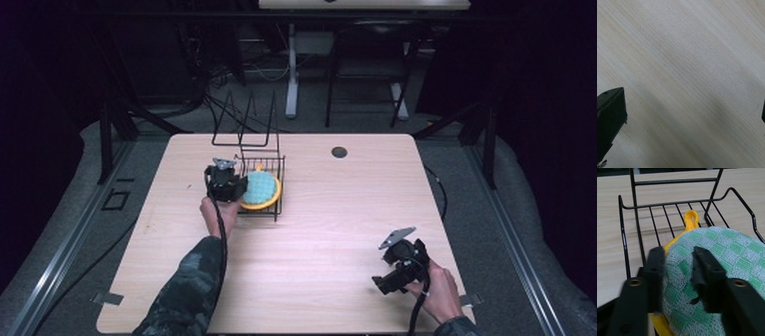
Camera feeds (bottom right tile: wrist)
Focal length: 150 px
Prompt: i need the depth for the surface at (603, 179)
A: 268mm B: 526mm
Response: A

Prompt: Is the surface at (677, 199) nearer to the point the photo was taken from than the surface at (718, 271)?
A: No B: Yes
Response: A

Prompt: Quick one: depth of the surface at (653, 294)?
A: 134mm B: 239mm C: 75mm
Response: C

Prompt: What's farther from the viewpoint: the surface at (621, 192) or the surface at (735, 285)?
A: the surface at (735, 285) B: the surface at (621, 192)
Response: B

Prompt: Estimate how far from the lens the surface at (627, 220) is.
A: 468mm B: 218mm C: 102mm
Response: B

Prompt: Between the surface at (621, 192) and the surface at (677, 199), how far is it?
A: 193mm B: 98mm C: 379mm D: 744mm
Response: B

